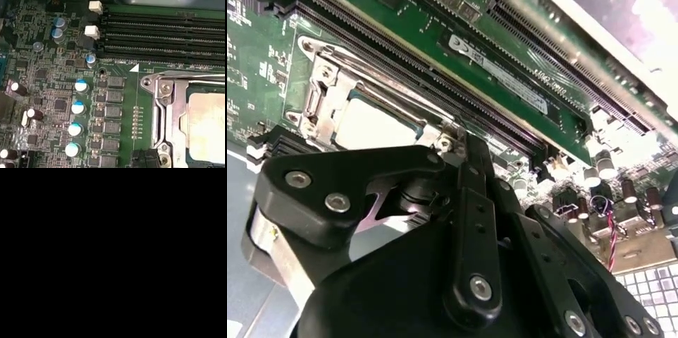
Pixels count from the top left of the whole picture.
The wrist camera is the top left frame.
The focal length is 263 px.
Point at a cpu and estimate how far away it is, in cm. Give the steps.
Location: (218, 126)
Edges: (219, 93), (219, 162)
Size in the image = 162 − 93 = 69 px
Real size ≈ 4.3 cm
Distance from the camera = focal length × real size ÷ size in the image = 263 × 4.3 ÷ 69 = 16.4 cm
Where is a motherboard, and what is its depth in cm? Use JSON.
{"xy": [50, 95], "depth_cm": 18.1}
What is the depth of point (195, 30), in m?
0.196
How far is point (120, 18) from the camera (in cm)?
19.7
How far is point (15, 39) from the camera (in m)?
0.194
